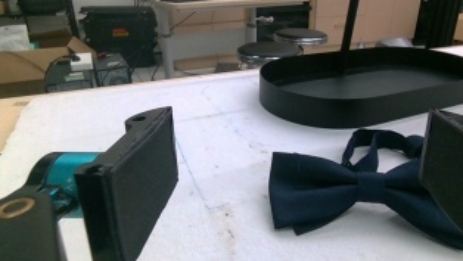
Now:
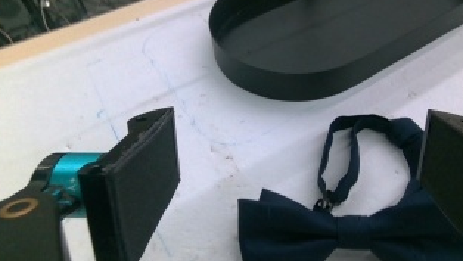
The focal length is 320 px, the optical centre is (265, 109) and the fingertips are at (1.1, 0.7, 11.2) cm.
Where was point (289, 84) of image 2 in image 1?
[319, 109]
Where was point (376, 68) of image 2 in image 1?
[395, 116]
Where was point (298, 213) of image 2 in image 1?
[324, 163]
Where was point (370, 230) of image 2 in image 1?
[386, 179]
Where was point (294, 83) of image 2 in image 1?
[322, 108]
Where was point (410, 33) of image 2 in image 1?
[421, 90]
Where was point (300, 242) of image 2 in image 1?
[324, 187]
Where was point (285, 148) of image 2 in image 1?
[312, 151]
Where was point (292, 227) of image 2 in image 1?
[318, 174]
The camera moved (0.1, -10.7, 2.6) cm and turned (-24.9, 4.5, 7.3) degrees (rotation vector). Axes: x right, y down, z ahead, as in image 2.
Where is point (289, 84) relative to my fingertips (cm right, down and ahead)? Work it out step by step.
Same point in image 1: (319, 109)
Lens distortion: small
Without the rotation = (319, 109) rotated by (24.9, -4.5, -7.3) degrees = (287, -45)
Parallax in y = -45 - 84 = -129 px
Pixels from centre = -45 - 109 = -154 px
Depth = (focal length * move down - pixels from centre * move ahead) / parallax = (320 * (-10.7) - (-154) * 2.6) / (-129) = (-3424 - (-400.4)) / (-129) = -3023.6 / (-129) = 23.4 cm
Right of the camera = (x - centre x) * depth / focal length = (289 - 265) * 23.4 / 320 = 1.8 cm
Down from the camera = (y - centre y) * depth / focal length = (84 - 109) * 23.4 / 320 = -1.8 cm
Offset = (right, down, depth) - fingertips = (1.8, -1.8, 23.4) - (1.1, 0.7, 11.2) = (0.7, -2.5, 12.2) cm
Would closing now pinch that exact spot? no
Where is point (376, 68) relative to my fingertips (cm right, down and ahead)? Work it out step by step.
Same point in image 1: (395, 116)
Lens distortion: small
Without the rotation = (395, 116) rotated by (24.9, -4.5, -7.3) degrees = (368, -46)
Parallax in y = -46 - 68 = -114 px
Pixels from centre = -46 - 109 = -155 px
Depth = (focal length * move down - pixels from centre * move ahead) / parallax = (320 * (-10.7) - (-155) * 2.6) / (-114) = (-3424 - (-403)) / (-114) = -3021 / (-114) = 26.5 cm
Right of the camera = (x - centre x) * depth / focal length = (376 - 265) * 26.5 / 320 = 9.2 cm
Down from the camera = (y - centre y) * depth / focal length = (68 - 109) * 26.5 / 320 = -3.4 cm
Offset = (right, down, depth) - fingertips = (9.2, -3.4, 26.5) - (1.1, 0.7, 11.2) = (8.1, -4.1, 15.3) cm
Would closing now pinch that exact spot? no
